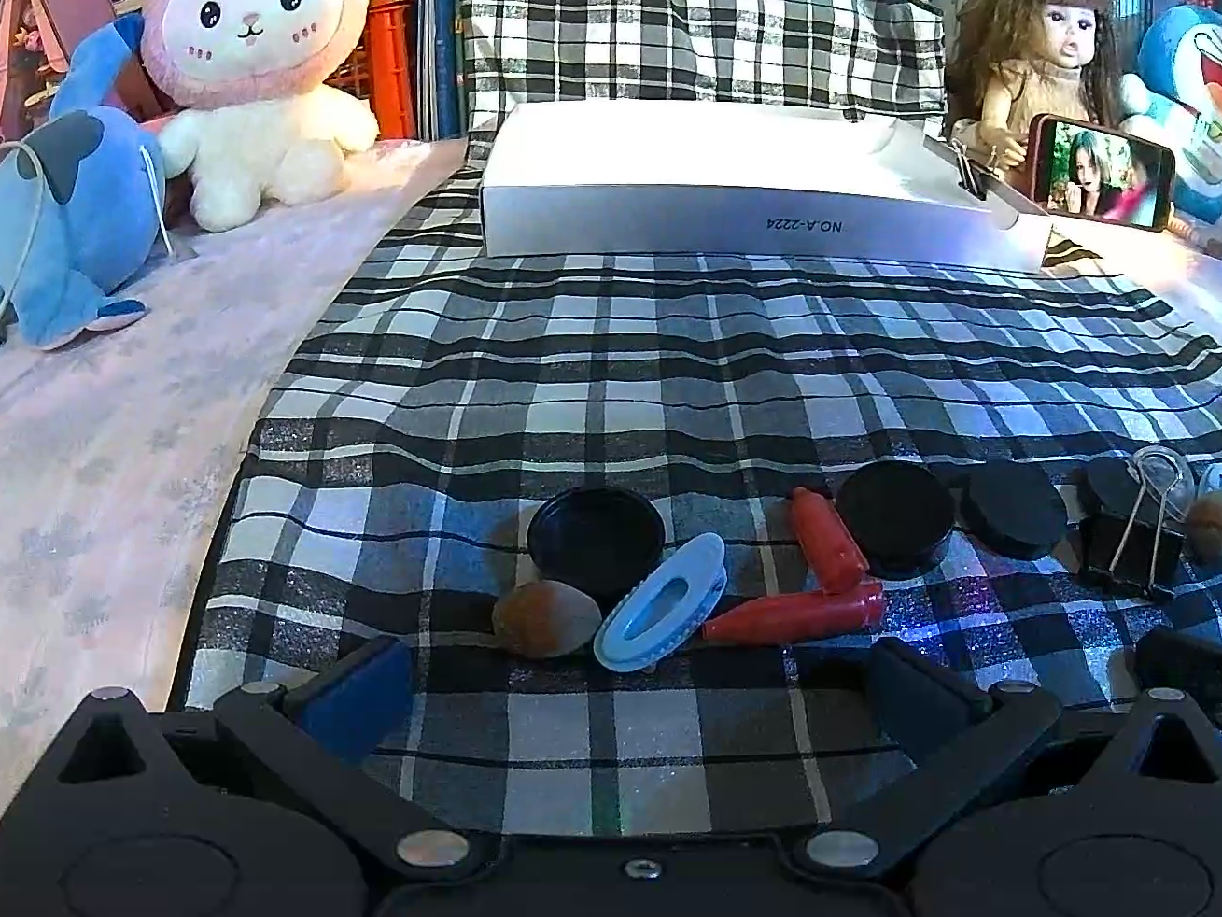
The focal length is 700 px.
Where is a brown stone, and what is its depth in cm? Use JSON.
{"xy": [545, 620], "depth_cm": 15.1}
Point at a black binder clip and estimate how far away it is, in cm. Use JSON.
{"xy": [1130, 544], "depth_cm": 16.7}
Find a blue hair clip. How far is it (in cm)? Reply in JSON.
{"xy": [660, 604], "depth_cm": 15.6}
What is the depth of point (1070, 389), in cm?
24.1
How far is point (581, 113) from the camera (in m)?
0.464
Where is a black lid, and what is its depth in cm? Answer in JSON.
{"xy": [596, 537], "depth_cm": 17.2}
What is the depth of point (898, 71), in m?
0.493
